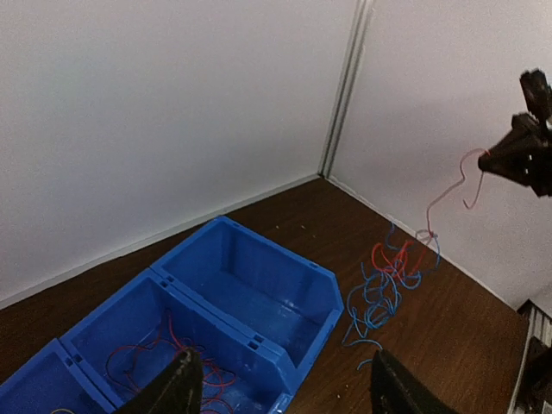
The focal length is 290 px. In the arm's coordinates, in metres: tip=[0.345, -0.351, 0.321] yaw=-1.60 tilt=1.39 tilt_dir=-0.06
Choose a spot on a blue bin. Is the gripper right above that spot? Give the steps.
Blue bin: pixel (54, 387)
Where the gripper would land: below the picture
Offset right in the picture: about -0.240 m
Offset up in the picture: about 0.023 m
Picture right, in the arm's axes = (cos(yaw), sin(yaw)) = (cos(-1.60), sin(-1.60)) = (-0.029, -1.000)
Picture up, in the arm's axes = (-sin(yaw), cos(yaw)) = (1.000, -0.029)
Move = offset right * picture right + offset up * picture up = -0.240 * (-0.029, -1.000) + 0.023 * (1.000, -0.029) = (0.030, 0.239) m
Goal = tip + move = (0.345, -0.351) + (0.030, 0.239) = (0.375, -0.112) m
Length of the move = sqrt(0.030^2 + 0.239^2) = 0.241 m
Lined up (within 0.02 m)? 0.241 >= 0.02, so no
